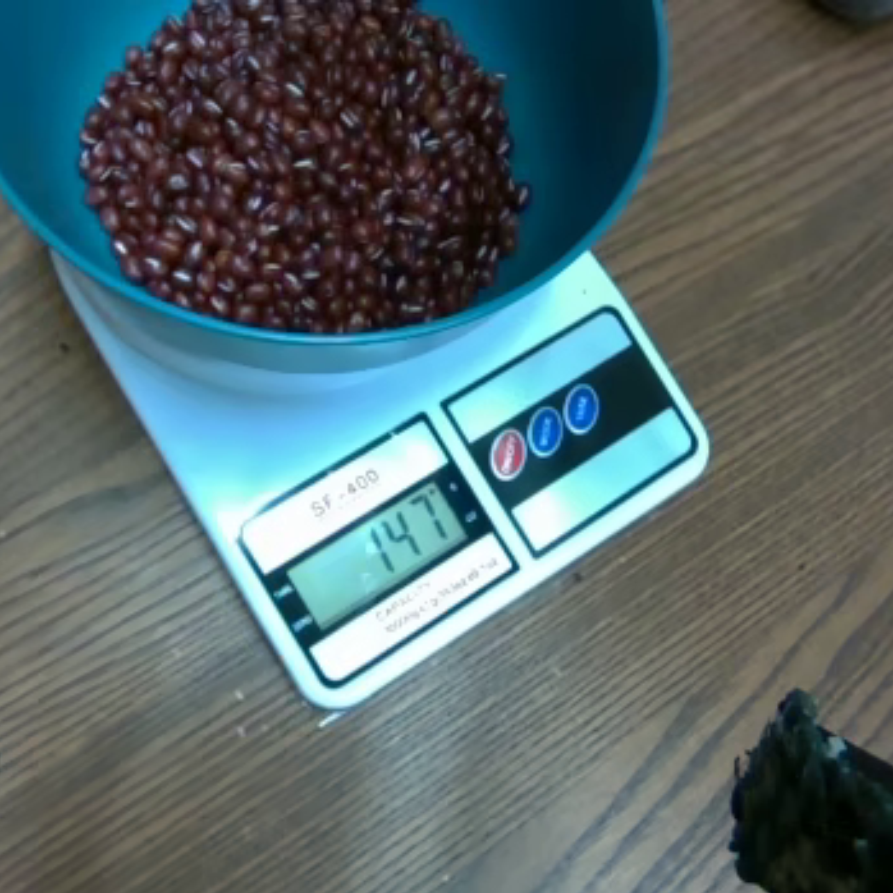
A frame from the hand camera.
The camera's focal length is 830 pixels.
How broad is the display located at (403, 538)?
Around 2.0cm, I'd say.
